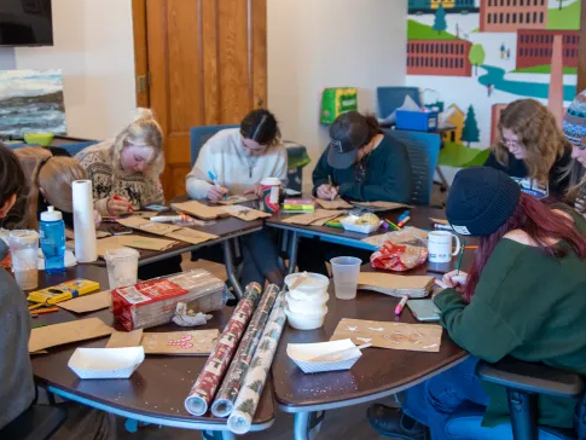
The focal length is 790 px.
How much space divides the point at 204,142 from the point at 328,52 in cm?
272

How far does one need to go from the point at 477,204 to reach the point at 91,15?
3.65 meters

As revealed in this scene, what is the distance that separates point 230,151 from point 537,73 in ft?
12.5

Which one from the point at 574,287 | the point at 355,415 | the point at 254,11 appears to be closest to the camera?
the point at 574,287

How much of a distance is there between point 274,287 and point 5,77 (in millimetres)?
2815

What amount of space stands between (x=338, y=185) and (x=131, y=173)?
104cm

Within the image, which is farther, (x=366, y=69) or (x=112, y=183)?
(x=366, y=69)

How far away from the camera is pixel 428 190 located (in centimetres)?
393

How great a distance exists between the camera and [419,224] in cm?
317

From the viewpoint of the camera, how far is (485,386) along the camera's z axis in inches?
80.0

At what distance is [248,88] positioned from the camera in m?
5.54

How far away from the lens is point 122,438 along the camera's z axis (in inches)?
115

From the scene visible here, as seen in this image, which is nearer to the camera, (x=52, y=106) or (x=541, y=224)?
(x=541, y=224)

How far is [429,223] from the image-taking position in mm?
3192

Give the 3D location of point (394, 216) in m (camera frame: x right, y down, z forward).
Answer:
(0.43, -0.01, 3.31)

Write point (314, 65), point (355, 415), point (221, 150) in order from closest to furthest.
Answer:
point (355, 415)
point (221, 150)
point (314, 65)

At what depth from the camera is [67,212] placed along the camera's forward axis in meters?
2.88

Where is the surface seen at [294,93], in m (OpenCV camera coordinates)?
(0.01, -1.04, 6.43)

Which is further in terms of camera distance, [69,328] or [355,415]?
[355,415]

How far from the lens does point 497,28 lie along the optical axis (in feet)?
22.6

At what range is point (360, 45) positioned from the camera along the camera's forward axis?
6944 mm

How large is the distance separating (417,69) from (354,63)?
2.84 feet

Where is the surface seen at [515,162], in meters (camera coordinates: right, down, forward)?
(1.01, -0.26, 3.56)
